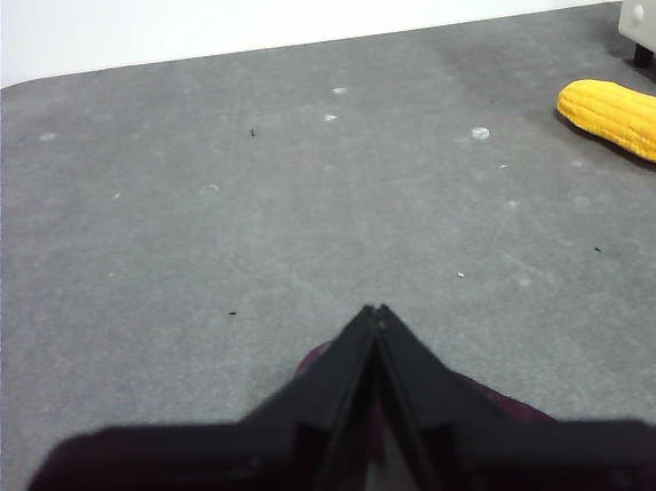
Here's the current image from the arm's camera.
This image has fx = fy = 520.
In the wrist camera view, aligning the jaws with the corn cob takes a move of 19 centimetres to the right and 0 centimetres up.
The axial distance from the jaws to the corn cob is 28 centimetres.
